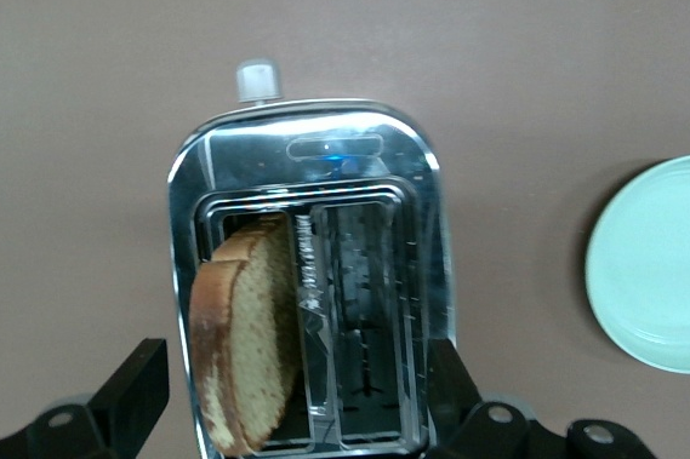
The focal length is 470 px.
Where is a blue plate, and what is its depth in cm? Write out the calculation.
Position in the image: (648, 265)
Opposite edges: (648, 170), (648, 363)
Apparent span = 363 - 170 = 193 px
Actual span ≈ 17.7 cm
Depth = focal length * actual span / apparent span = 470 * 17.7 / 193 = 43.1 cm
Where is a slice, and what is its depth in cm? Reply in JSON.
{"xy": [244, 343], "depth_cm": 22.3}
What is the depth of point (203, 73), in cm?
42.2
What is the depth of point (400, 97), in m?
0.420
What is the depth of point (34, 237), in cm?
44.3
